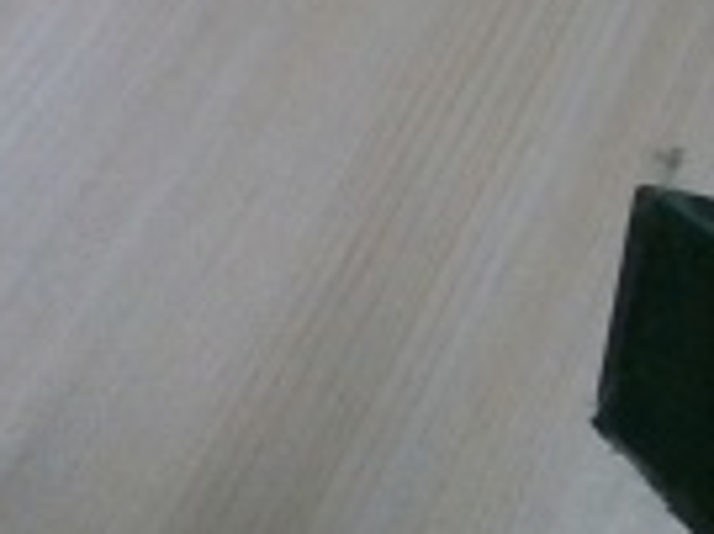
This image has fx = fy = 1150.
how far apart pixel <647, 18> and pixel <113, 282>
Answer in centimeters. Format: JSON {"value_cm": 9.8}
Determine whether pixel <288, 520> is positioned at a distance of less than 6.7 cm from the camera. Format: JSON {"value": false}
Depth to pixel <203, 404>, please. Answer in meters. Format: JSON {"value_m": 0.149}
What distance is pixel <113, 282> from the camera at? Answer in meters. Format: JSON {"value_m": 0.153}
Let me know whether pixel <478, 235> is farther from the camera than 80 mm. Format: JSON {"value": true}
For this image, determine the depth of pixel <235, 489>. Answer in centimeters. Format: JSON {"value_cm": 14.5}
